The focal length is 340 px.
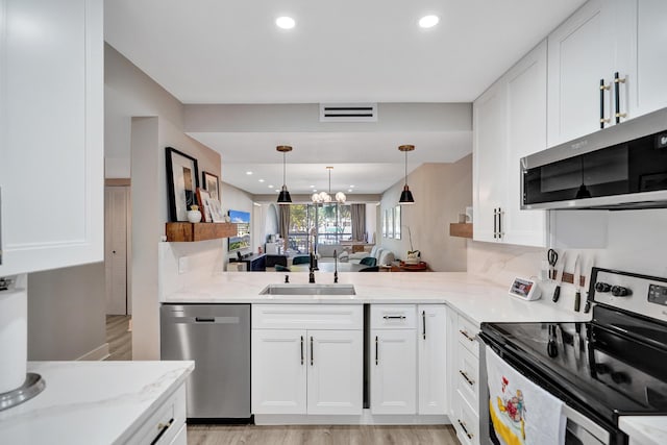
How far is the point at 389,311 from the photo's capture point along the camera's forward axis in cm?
237

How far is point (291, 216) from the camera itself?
13211 mm

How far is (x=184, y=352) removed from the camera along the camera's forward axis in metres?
2.40

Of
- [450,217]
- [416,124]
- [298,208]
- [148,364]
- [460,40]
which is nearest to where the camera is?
[148,364]

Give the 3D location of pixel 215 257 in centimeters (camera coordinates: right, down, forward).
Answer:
(-114, 34, 329)

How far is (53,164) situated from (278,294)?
209 cm

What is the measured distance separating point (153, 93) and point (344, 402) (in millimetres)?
2487

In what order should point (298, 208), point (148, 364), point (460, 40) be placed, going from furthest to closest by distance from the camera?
1. point (298, 208)
2. point (460, 40)
3. point (148, 364)

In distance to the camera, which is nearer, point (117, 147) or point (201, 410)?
point (201, 410)

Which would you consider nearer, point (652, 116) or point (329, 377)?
point (652, 116)

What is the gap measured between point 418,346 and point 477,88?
6.11 feet

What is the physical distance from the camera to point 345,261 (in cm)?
982

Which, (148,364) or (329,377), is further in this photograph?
(329,377)

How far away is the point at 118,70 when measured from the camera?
1.93 meters

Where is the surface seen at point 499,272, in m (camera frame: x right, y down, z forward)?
(1.38, 0.41, 2.81)

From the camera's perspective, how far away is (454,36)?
1759 mm

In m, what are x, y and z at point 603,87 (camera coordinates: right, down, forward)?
(1.09, -0.54, 1.36)

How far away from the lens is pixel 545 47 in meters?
1.78

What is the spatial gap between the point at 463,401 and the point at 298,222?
37.2 feet

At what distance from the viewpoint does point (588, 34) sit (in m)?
1.50

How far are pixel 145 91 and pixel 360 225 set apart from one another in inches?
439

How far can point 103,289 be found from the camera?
3.85 metres

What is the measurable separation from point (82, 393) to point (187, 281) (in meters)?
1.70
